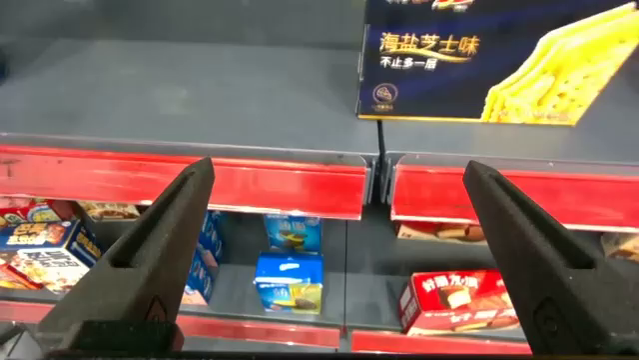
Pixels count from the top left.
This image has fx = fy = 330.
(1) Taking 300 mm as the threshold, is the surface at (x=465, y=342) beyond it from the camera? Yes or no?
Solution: Yes.
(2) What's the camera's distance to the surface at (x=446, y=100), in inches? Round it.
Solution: 9 in.
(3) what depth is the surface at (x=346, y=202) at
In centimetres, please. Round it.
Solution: 23 cm.
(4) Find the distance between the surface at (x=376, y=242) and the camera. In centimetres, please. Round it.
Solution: 62 cm.
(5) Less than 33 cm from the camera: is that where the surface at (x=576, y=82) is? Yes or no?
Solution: Yes.
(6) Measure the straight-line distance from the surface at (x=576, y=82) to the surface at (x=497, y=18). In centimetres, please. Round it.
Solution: 7 cm.
